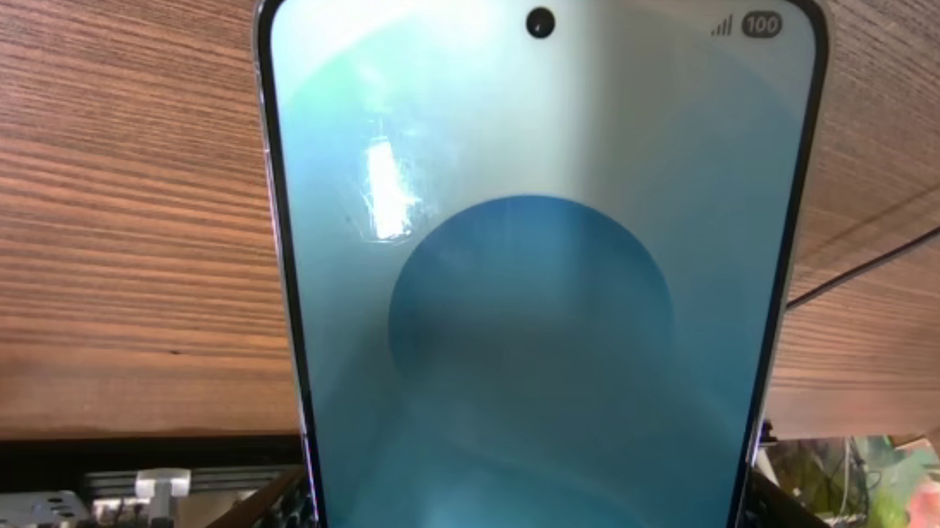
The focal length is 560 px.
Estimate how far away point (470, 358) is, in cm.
8.0
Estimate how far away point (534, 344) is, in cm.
7.9
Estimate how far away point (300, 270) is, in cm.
7.6
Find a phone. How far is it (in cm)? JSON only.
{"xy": [538, 145], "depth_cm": 6.9}
